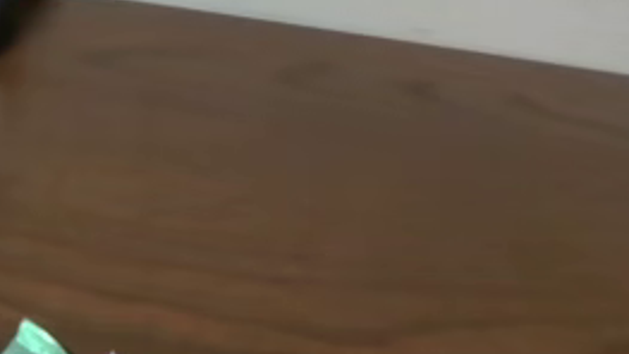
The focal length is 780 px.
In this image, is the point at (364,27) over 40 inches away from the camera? nope
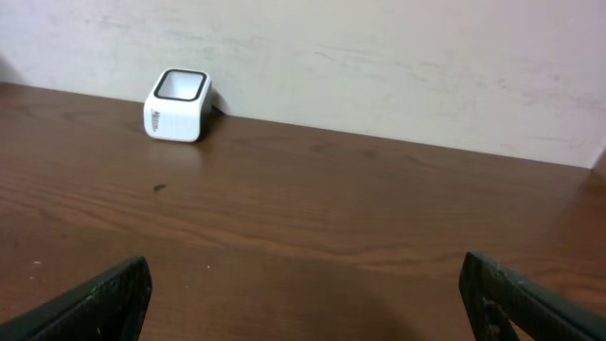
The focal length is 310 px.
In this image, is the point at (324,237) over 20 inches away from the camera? nope
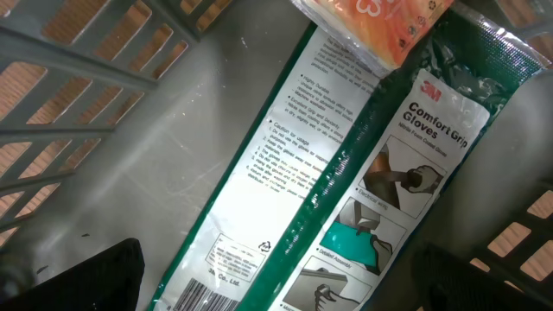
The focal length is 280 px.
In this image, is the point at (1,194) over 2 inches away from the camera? yep
